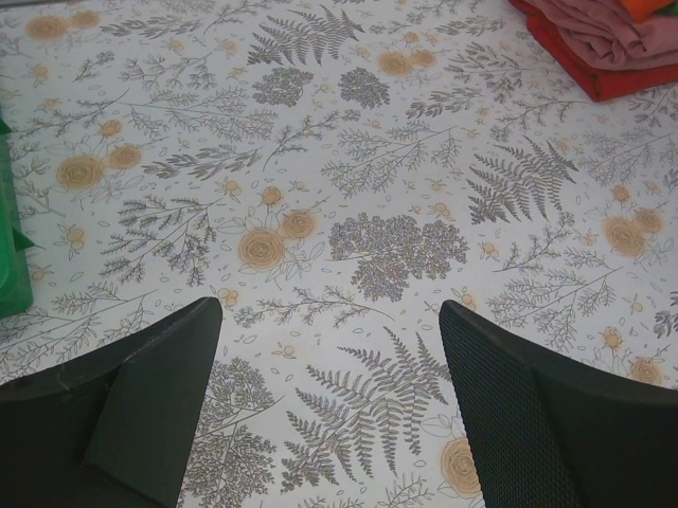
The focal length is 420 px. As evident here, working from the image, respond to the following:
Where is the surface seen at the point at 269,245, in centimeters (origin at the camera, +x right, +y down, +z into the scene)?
(-5.4, -1.1, 36.7)

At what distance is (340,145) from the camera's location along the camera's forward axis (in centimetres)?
42.5

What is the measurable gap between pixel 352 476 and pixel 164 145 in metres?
0.335

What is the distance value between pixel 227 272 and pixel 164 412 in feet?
0.835

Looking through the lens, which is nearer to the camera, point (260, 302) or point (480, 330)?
point (480, 330)

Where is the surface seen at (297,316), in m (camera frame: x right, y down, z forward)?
(-0.028, 0.049, 0.342)

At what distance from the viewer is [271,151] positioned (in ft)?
1.349

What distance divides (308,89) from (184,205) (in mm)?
192

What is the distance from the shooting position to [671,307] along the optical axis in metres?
0.392

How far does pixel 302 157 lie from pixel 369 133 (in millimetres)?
79

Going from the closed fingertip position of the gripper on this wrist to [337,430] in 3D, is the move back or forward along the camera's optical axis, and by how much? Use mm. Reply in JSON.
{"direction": "forward", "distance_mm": 159}

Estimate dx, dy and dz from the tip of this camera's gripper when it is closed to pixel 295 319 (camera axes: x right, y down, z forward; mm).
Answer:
(-28, 32, 192)

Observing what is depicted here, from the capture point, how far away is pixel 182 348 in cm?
11.4

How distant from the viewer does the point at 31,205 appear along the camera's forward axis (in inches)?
13.99

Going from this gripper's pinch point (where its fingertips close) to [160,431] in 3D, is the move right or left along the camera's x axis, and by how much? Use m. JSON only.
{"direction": "left", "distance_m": 0.040}

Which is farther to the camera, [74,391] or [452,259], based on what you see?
[452,259]

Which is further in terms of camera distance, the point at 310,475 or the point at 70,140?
the point at 70,140

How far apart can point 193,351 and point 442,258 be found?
0.977 ft

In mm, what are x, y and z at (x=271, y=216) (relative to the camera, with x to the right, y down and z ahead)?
(-54, -38, 380)

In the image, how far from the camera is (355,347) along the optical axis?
33.7cm

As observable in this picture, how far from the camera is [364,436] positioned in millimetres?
309

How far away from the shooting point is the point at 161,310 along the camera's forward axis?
1.083 ft

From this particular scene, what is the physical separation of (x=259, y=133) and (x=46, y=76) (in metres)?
0.225

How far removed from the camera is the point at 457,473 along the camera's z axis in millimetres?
305

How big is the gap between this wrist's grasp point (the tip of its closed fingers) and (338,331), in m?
0.197

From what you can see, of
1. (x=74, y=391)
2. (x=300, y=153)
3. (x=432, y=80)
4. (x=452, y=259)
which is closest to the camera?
(x=74, y=391)

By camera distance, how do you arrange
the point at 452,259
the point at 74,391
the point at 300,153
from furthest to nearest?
the point at 300,153 > the point at 452,259 > the point at 74,391
